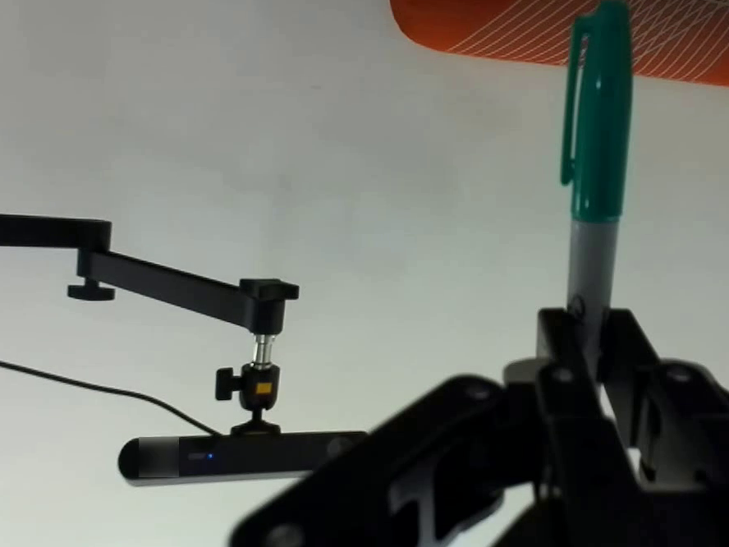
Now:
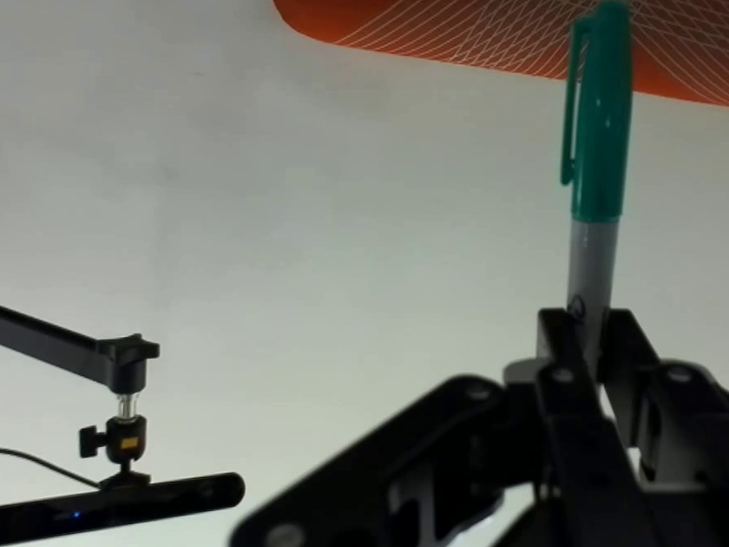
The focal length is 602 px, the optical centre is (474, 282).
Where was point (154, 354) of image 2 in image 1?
[294, 296]
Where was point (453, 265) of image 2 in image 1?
[557, 278]
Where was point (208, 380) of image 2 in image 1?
[308, 392]
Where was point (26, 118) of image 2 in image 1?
[161, 131]
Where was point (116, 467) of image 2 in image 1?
[248, 415]
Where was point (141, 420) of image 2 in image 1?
[275, 368]
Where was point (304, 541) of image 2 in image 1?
on the gripper
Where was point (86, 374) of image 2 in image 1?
[225, 318]
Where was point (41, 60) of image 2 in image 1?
[179, 77]
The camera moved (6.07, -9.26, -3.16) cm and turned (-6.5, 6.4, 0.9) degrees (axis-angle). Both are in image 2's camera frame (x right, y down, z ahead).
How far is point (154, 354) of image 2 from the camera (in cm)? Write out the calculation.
In image 1: (294, 296)
Lens distortion: small
Corrected for the turn = (294, 296) rotated by (6.5, -6.4, -0.9) degrees = (217, 230)
Parallax in y = 230 - 354 = -124 px
Pixels from centre = 230 - 282 = -52 px
Depth = (focal length · move down - pixels from centre · move ahead) / parallax = (602 · (-9.26) - (-52) · (-3.16)) / (-124) = (-5574.52 - 164.32) / (-124) = -5738.84 / (-124) = 46.3 cm
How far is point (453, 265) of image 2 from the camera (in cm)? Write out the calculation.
In image 1: (557, 278)
Lens distortion: small
Corrected for the turn = (557, 278) rotated by (6.5, -6.4, -0.9) degrees = (489, 209)
Parallax in y = 209 - 265 = -56 px
Pixels from centre = 209 - 282 = -73 px
Depth = (focal length · move down - pixels from centre · move ahead) / parallax = (602 · (-9.26) - (-73) · (-3.16)) / (-56) = (-5574.52 - 230.68) / (-56) = -5805.2 / (-56) = 103.7 cm
